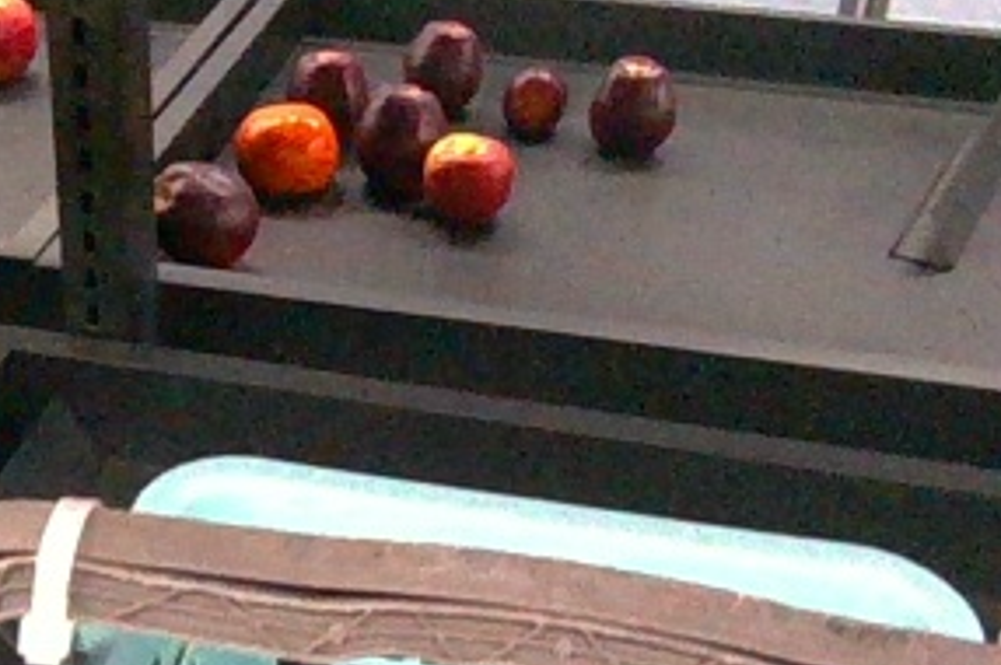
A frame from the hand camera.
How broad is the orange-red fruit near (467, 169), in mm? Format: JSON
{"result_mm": 69}

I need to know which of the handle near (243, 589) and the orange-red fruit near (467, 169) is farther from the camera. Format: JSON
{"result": "orange-red fruit"}

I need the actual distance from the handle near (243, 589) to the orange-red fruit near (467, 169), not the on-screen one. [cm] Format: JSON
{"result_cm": 86.2}

